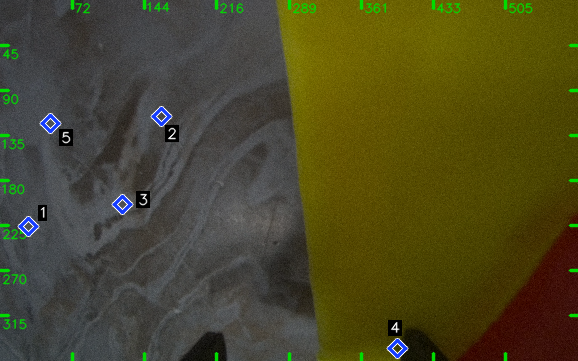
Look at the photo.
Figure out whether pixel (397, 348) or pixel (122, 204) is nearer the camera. It looks like pixel (397, 348) is nearer.
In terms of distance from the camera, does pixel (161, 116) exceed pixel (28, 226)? No
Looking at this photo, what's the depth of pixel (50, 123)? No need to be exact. It's 129 millimeters away.
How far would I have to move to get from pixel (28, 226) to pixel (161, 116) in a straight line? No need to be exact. Roughly 108 millimeters.
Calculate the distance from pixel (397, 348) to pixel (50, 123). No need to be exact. That's roughly 159 millimeters.
